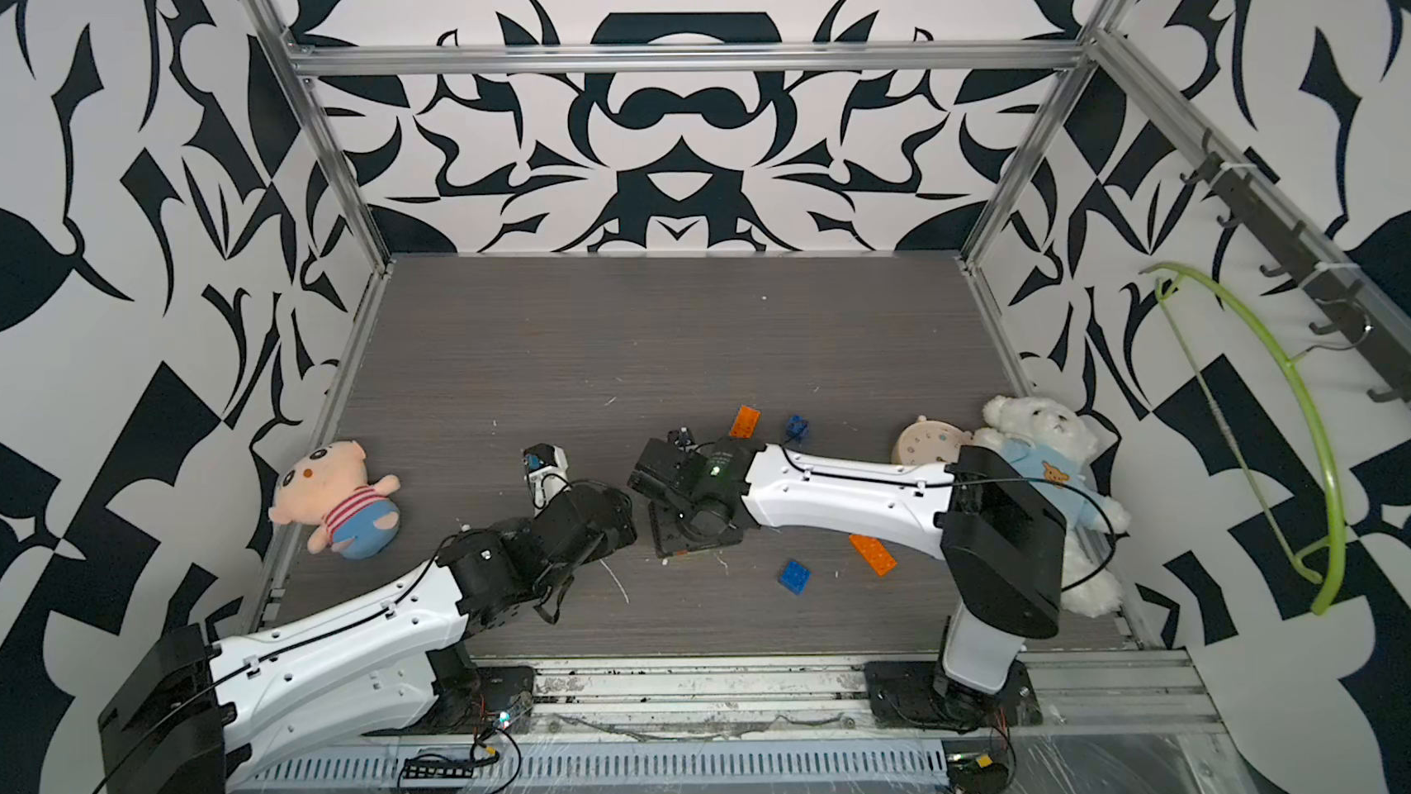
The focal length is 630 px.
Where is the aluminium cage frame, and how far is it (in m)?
(664, 697), 0.767 m
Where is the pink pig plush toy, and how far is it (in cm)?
(357, 515), 82.3 cm
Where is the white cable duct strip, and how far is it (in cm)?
(888, 756), 72.2 cm
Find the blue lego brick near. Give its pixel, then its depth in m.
(796, 577), 0.829 m
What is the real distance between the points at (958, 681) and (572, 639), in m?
0.448
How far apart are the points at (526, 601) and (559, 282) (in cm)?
75.6
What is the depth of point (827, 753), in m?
0.722
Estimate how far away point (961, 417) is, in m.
0.981
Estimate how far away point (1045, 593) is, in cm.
46.2
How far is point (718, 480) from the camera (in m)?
0.601
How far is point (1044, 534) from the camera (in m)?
0.491
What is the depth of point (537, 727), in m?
0.735
